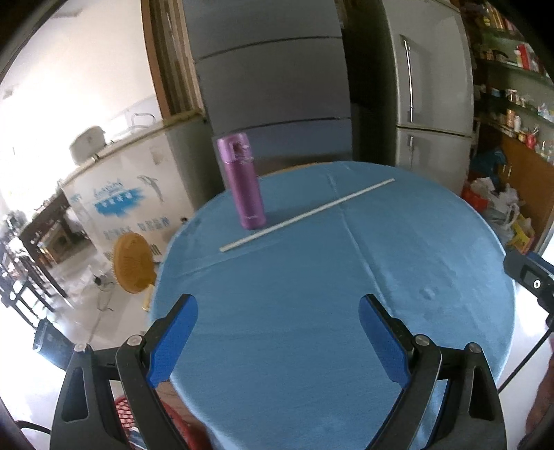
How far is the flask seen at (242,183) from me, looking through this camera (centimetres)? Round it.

44

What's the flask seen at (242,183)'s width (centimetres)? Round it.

6

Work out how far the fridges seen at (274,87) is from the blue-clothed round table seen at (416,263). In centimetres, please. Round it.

73

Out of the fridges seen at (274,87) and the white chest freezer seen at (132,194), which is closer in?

fridges

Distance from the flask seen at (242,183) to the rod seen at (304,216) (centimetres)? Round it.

17

